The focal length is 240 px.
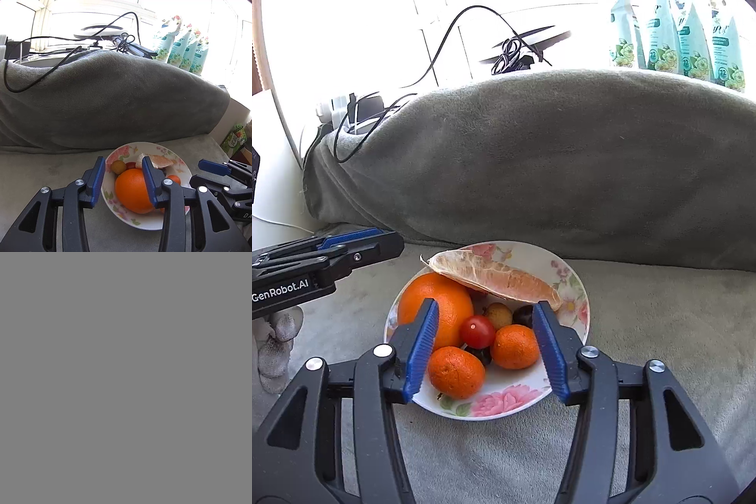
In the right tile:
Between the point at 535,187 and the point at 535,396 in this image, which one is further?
the point at 535,187

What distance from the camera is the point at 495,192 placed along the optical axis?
232 mm

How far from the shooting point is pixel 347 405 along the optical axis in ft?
0.513

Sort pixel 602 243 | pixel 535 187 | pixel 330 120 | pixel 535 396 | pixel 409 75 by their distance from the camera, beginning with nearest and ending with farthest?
pixel 535 396 → pixel 535 187 → pixel 602 243 → pixel 330 120 → pixel 409 75

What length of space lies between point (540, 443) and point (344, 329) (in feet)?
0.810

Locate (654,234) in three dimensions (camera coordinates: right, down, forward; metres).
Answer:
(0.152, -0.016, 0.207)

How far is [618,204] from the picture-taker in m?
0.202

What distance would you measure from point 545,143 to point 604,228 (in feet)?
0.339

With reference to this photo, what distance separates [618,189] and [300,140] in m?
0.593

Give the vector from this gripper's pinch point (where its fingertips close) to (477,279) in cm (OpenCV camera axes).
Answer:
(-1.1, -1.2, 5.3)

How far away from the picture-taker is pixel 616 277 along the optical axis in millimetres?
229

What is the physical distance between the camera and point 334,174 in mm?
303

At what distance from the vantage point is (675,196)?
171 mm

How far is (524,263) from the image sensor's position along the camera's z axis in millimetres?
238

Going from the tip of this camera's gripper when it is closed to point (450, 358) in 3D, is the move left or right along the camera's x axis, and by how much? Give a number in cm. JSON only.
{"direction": "left", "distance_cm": 2.3}

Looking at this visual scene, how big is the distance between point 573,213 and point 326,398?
23.6cm

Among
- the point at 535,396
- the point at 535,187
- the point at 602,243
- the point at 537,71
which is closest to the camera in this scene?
the point at 535,396

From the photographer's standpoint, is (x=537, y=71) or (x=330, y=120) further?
(x=330, y=120)

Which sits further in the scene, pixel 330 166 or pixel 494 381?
pixel 330 166

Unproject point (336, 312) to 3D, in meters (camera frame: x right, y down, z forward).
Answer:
(-0.220, 0.084, 0.254)

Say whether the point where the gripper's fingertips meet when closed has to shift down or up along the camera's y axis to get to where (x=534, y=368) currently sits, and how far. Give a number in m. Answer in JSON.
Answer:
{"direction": "down", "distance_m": 0.053}

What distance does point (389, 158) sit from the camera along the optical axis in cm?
23.3

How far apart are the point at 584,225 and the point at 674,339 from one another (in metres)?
0.145

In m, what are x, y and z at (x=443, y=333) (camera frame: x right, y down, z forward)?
(-0.042, 0.059, 0.161)

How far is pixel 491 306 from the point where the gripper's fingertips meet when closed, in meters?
0.070

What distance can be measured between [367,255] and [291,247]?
78 mm

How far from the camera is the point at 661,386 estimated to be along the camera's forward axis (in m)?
0.054
